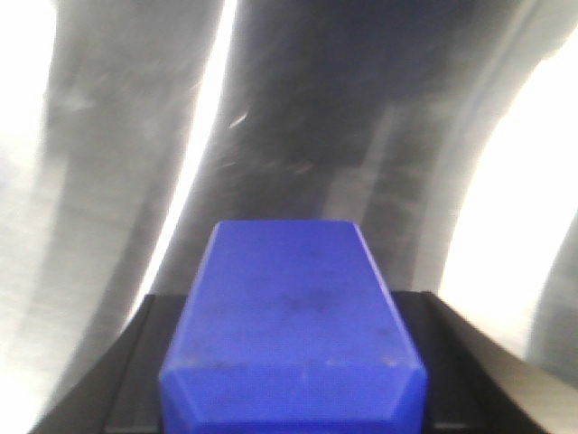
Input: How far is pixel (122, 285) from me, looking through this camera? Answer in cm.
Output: That's 23.4 cm.
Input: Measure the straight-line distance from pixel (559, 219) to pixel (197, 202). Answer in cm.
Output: Straight line: 19.5 cm.
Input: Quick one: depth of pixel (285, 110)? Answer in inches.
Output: I'd say 9.9 in.
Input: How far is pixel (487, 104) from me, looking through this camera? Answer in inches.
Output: Depth: 9.9 in.
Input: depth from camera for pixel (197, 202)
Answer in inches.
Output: 9.5 in or so.
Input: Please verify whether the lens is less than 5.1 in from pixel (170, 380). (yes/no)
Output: Yes.
